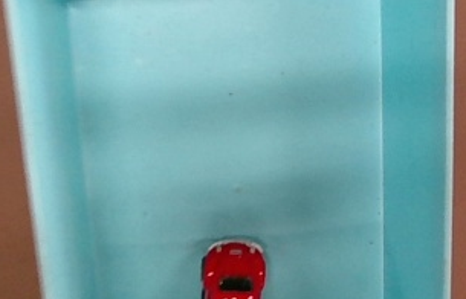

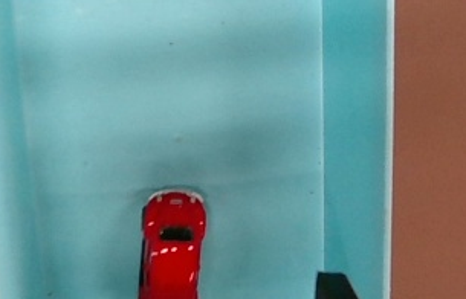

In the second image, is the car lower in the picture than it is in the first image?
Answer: no
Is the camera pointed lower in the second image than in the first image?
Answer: yes
